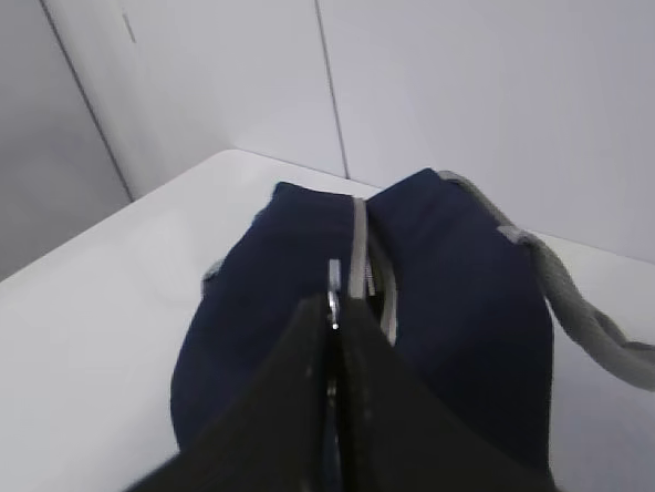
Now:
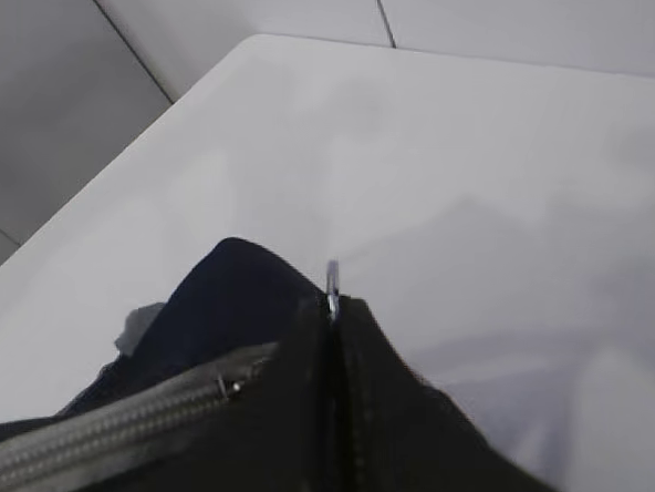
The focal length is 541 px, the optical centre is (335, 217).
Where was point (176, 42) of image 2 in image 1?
[153, 144]
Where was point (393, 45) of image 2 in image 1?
[347, 176]
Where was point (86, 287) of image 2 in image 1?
[47, 333]
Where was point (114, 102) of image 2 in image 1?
[76, 186]
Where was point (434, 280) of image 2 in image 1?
hidden
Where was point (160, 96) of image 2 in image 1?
[120, 189]
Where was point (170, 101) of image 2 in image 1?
[128, 194]
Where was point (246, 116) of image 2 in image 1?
[216, 210]
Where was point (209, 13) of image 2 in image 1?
[193, 126]
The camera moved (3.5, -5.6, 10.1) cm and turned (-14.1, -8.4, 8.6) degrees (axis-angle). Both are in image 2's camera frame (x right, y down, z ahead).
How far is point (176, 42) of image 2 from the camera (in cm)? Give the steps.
Same point in image 1: (153, 144)
Lens distortion: small
With the camera's turn undone = (153, 144) rotated by (14.1, 8.4, -8.6) degrees = (211, 31)
Shift in x = 211 - 176 = 35 px
Pixels from centre = 211 - 335 = -124 px
Depth = (focal length * move right - pixels from centre * move ahead) / shift = (541 * 3.5 - (-124) * 10.1) / 35 = (1893.5 - (-1252.4)) / 35 = 3145.9 / 35 = 89.9 cm
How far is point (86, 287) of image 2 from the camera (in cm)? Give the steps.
Same point in image 1: (47, 333)
Lens distortion: small
With the camera's turn undone = (47, 333) rotated by (14.1, 8.4, -8.6) degrees = (157, 228)
Shift in x = 157 - 86 = 71 px
Pixels from centre = 157 - 335 = -178 px
Depth = (focal length * move right - pixels from centre * move ahead) / shift = (541 * 3.5 - (-178) * 10.1) / 71 = (1893.5 - (-1797.8)) / 71 = 3691.3 / 71 = 52.0 cm
